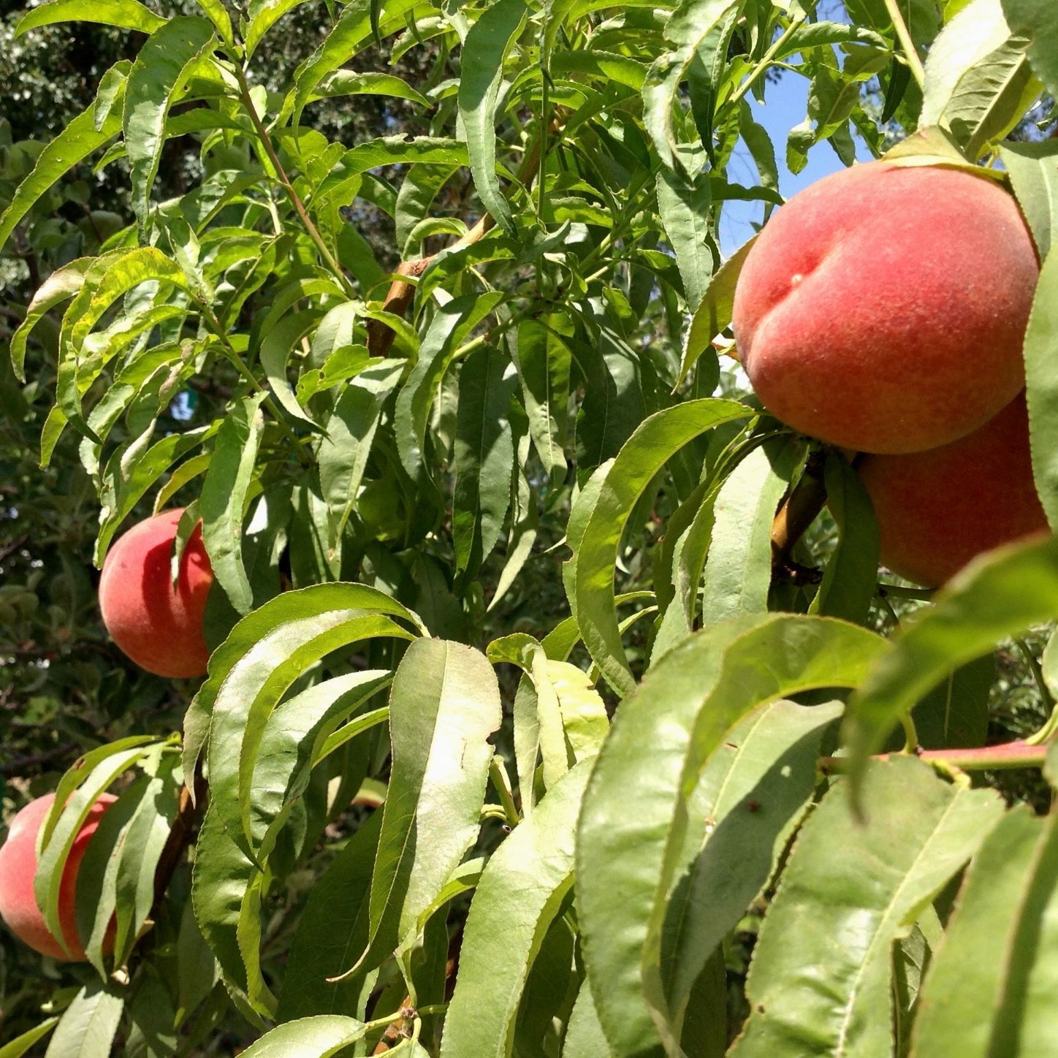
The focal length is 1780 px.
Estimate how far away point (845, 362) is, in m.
0.49
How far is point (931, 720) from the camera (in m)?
0.58
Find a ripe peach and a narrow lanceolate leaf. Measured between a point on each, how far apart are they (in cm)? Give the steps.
Ripe peach: pixel (888, 306), depth: about 48.6 cm
Narrow lanceolate leaf: pixel (429, 782), depth: about 50.7 cm
Difference across the image: about 18.3 cm
Depth difference = 50.7 - 48.6 = 2.1 cm
Distance = sqrt(difference across the image^2 + depth difference^2) = sqrt(18.3^2 + 2.1^2) = 18.4 cm
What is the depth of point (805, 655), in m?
0.41
